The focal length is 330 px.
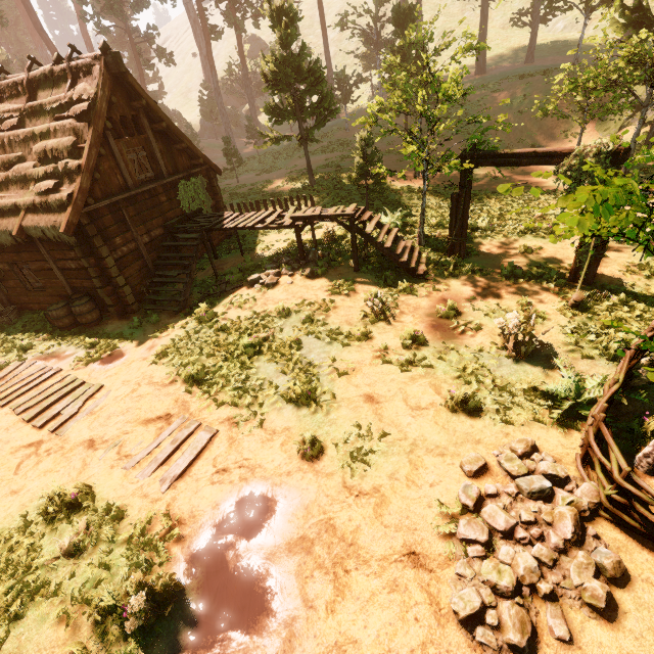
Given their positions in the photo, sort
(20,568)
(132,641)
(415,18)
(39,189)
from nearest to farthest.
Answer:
1. (132,641)
2. (20,568)
3. (39,189)
4. (415,18)

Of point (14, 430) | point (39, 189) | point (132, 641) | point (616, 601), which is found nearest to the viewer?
point (616, 601)

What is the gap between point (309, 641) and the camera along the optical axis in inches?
157

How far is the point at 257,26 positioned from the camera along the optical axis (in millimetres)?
33312

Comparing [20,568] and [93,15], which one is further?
[93,15]

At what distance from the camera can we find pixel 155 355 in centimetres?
903

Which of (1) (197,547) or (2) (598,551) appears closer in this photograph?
(2) (598,551)

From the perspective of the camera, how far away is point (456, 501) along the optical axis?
5051 millimetres

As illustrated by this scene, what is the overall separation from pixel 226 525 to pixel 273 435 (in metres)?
1.72

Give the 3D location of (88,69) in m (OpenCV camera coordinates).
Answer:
(-8.02, -8.63, 10.98)

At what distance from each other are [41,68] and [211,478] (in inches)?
596

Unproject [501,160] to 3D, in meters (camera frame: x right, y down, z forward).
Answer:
(4.94, -4.71, 9.27)

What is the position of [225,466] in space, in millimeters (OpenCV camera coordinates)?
(-1898, 2604, 6105)

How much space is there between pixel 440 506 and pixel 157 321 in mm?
10331

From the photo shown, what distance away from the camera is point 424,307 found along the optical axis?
9805 mm

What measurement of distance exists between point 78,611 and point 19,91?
16.5 meters

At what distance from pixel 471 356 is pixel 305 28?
74932 millimetres

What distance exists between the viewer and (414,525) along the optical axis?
4855 millimetres

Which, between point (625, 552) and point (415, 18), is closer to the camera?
point (625, 552)

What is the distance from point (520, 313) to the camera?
8812 mm

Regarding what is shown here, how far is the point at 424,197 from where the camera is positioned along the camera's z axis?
11.5 m

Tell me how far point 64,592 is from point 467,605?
5.39 m

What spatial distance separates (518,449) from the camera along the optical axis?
17.7ft
